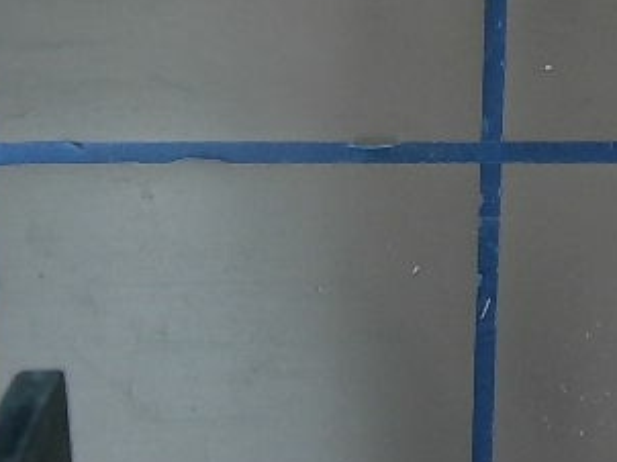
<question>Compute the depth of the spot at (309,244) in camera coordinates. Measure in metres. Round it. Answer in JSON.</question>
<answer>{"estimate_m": 0.44}</answer>
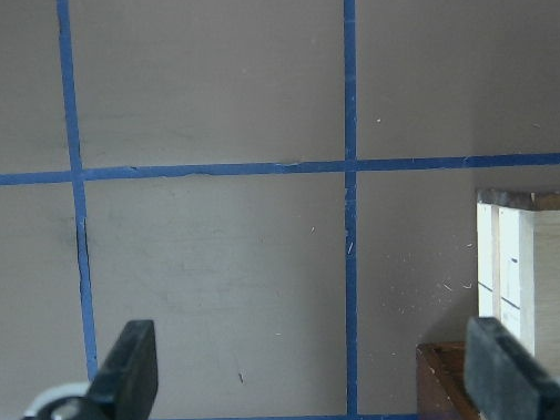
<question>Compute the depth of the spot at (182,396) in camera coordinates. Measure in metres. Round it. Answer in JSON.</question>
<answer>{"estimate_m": 0.48}</answer>
